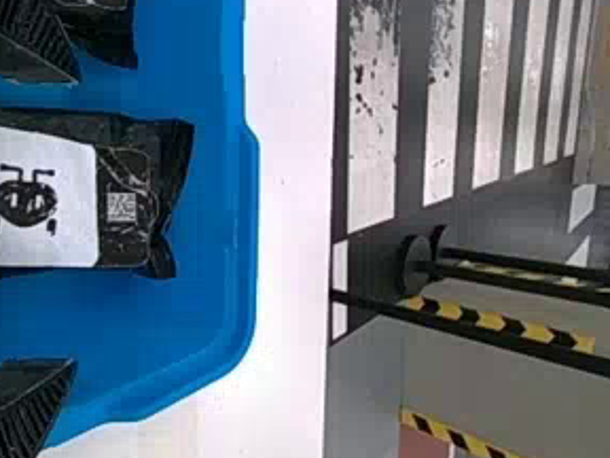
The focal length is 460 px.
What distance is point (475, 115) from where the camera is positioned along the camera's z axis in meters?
2.938

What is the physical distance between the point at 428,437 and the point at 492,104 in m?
2.189

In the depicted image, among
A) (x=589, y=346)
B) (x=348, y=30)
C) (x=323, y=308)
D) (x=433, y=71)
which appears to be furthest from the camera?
(x=433, y=71)

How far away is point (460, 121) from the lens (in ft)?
9.072

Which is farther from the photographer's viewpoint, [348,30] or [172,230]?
[348,30]

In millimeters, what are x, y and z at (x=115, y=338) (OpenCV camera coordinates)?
(-94, 54, 218)

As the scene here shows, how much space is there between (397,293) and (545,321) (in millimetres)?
653

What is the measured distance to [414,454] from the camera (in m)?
2.833

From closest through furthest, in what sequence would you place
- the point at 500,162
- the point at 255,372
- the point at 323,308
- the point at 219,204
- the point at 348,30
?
the point at 219,204, the point at 255,372, the point at 323,308, the point at 348,30, the point at 500,162

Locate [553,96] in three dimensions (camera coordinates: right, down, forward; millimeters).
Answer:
(2257, -1217, 4469)

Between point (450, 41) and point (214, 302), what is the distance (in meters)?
2.598

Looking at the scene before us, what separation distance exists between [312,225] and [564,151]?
5.561m

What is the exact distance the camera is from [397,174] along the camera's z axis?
2.216 meters

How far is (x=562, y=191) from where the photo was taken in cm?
542.2

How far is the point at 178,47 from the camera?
0.220 meters

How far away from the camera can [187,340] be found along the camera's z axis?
0.227 m

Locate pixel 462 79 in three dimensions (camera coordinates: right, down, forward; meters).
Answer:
(0.880, -0.845, 2.697)

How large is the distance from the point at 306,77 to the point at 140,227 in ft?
0.699

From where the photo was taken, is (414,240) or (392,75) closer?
(392,75)

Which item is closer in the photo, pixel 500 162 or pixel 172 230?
pixel 172 230

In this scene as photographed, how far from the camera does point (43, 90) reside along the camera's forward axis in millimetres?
210

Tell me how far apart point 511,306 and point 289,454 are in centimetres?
220.6

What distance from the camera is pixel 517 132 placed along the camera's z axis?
3.733 metres
